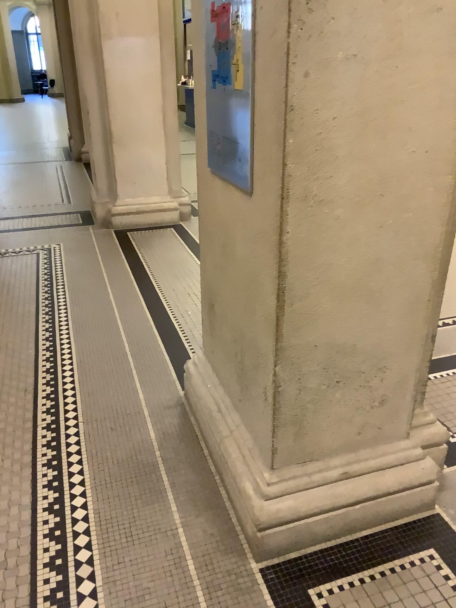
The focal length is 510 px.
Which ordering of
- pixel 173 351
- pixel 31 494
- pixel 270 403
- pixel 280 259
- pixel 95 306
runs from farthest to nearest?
pixel 95 306 > pixel 173 351 > pixel 31 494 > pixel 270 403 > pixel 280 259

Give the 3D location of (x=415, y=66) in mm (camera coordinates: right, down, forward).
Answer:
(476, -583, 1276)

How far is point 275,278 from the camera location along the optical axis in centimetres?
146

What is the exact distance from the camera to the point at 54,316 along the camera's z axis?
339 cm

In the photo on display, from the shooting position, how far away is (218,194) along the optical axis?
1.84m

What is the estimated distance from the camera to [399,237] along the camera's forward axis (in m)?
1.48

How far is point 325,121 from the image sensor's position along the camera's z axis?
126cm

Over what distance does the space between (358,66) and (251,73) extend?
277 mm

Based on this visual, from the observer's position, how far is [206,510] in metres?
1.90

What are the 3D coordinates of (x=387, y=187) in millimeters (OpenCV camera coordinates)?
(442, -303, 1397)

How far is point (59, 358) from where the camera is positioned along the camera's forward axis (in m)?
2.88

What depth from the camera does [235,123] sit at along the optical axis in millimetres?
1511

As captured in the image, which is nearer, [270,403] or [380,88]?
[380,88]

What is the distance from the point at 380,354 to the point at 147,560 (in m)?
1.04

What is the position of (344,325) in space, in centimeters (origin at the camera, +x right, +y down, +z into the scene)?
(36, 9, 155)

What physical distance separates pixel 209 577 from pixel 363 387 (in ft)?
2.63

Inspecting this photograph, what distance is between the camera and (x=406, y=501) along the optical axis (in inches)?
72.4

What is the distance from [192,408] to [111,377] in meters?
0.55

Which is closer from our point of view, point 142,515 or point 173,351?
point 142,515

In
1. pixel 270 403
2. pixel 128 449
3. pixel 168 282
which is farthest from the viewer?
pixel 168 282

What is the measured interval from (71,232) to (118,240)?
21.8 inches

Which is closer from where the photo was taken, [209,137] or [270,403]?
[270,403]

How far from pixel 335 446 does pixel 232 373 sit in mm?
470
